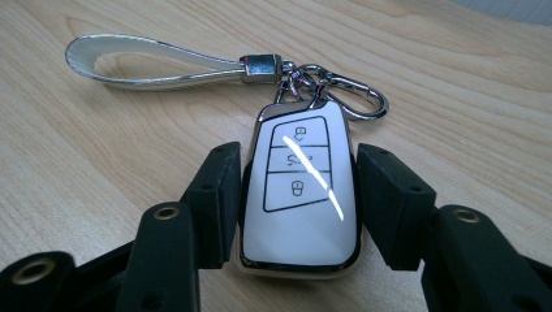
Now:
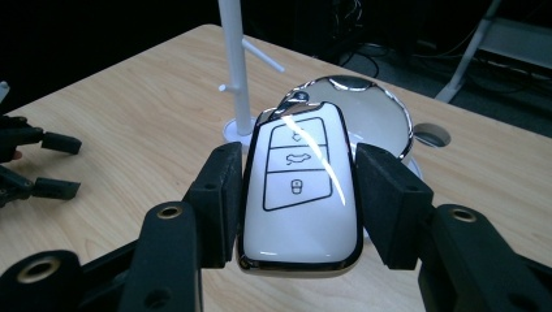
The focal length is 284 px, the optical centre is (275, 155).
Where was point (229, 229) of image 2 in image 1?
on the gripper
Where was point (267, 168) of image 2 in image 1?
moved
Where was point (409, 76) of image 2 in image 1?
out of view
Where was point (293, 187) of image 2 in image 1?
moved
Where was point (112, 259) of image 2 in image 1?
on the gripper
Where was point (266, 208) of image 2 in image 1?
moved
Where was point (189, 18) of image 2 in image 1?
out of view
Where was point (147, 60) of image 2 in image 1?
out of view
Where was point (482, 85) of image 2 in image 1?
out of view
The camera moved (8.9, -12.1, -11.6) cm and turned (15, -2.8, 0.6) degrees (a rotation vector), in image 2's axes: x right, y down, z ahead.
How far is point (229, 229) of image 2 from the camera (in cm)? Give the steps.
Match in image 1: it moves with the camera, so can't triangulate
Depth ≈ 7.8 cm
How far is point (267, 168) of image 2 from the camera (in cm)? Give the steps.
Match in image 1: it moved, so can't triangulate
Depth ≈ 9.8 cm
